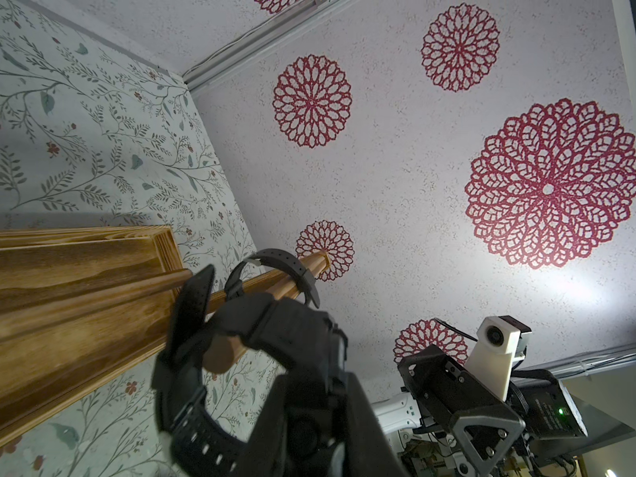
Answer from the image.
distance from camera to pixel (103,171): 369 mm.
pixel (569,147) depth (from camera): 607 mm.
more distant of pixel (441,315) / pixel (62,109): Pixel (441,315).
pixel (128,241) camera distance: 370 mm.
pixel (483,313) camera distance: 731 mm.
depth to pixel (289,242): 787 mm.
